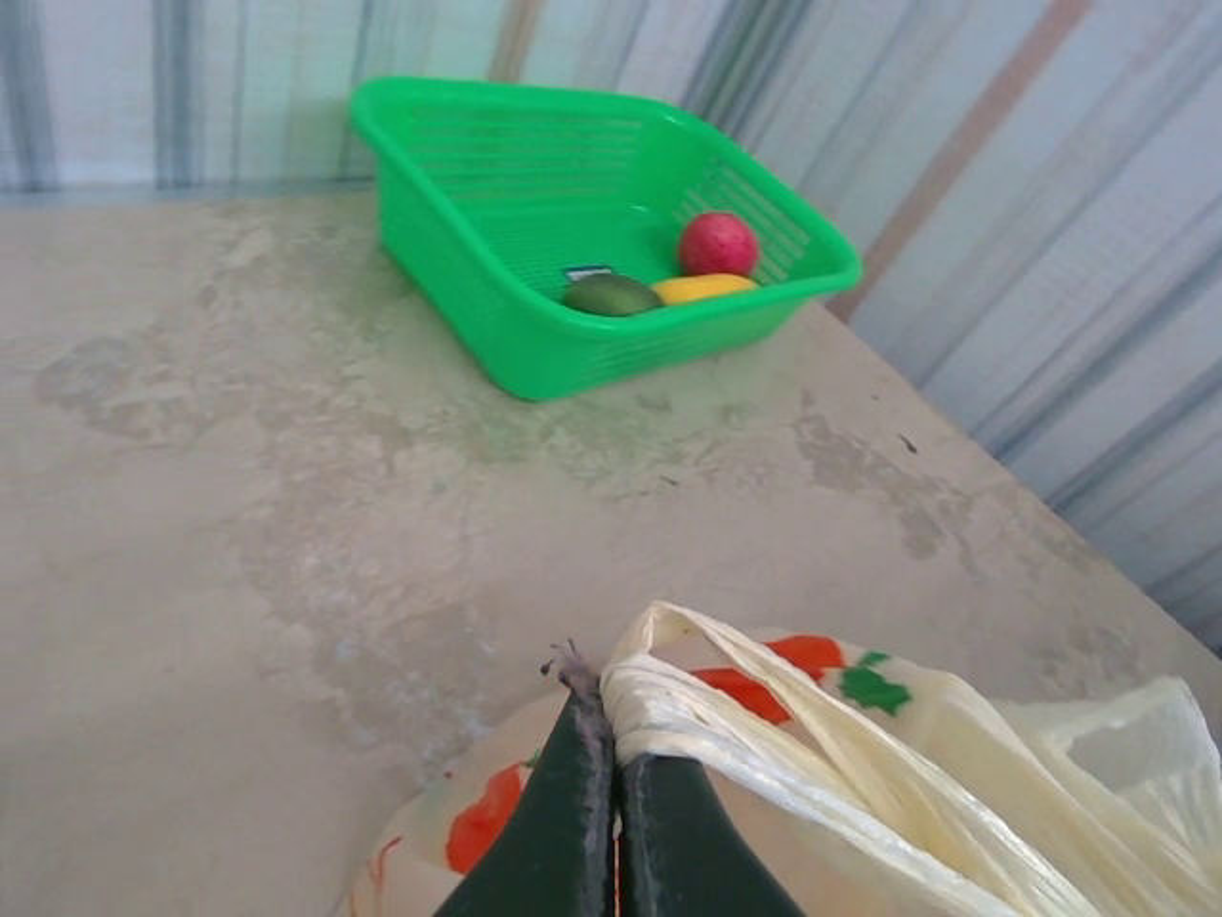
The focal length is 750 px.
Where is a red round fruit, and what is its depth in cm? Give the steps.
Pixel: (718, 243)
Edges: (680, 242), (757, 245)
Size in pixels = √((757 - 680)² + (245 - 242)²) = 77 px
True size ≈ 6.6 cm
Depth = focal length × true size / size in pixels = 750 × 6.6 / 77 = 64.3 cm
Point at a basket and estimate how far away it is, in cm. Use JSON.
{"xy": [510, 186], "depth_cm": 61.8}
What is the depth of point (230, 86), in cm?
49.9
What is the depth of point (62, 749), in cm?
26.2
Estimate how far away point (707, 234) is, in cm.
63.6
